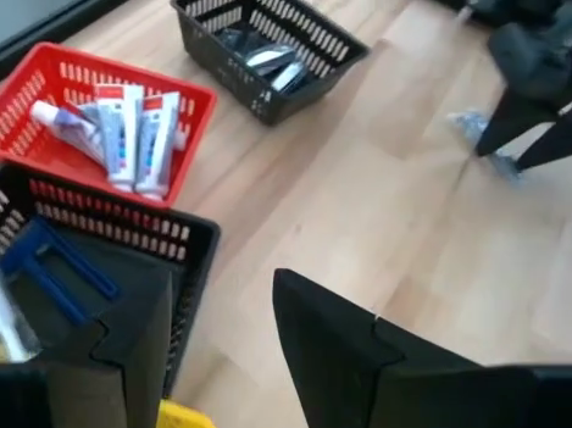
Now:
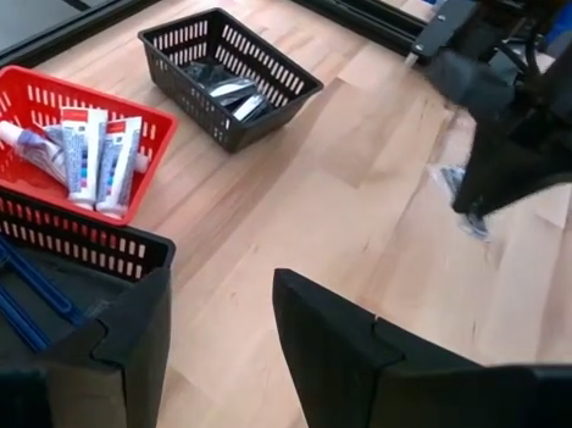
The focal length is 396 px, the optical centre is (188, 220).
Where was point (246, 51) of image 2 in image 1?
[285, 15]
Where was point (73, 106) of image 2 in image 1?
[108, 83]
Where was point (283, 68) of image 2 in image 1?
[325, 33]
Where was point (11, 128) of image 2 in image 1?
[46, 108]
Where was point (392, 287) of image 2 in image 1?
[441, 265]
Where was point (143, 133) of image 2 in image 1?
[181, 109]
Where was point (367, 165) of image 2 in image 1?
[415, 135]
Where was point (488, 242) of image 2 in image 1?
[547, 216]
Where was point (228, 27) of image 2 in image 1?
out of view
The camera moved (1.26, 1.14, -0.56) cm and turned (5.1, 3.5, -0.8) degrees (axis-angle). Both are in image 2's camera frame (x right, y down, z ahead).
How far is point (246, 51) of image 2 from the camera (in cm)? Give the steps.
Match in image 1: (285, 15)
Lens distortion: small
With the camera's turn undone = (285, 15) rotated by (-5.1, -3.5, 0.8) degrees = (259, 61)
Parallax in x = 259 - 246 = 13 px
Pixels from centre = 259 - 188 = 71 px
Depth = (focal length * move right - pixels from centre * move ahead) / parallax = (396 * 1.26 - 71 * (-0.56)) / 13 = (498.96 - (-39.76)) / 13 = 538.72 / 13 = 41.4 cm
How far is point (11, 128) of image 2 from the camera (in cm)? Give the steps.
Match in image 1: (46, 108)
Lens distortion: small
With the camera's turn undone = (46, 108) rotated by (-5.1, -3.5, 0.8) degrees = (23, 141)
Parallax in y = 141 - 128 = 13 px
Pixels from centre = 141 - 220 = -79 px
Depth = (focal length * move down - pixels from centre * move ahead) / parallax = (396 * 1.14 - (-79) * (-0.56)) / 13 = (451.44 - 44.24) / 13 = 407.2 / 13 = 31.3 cm
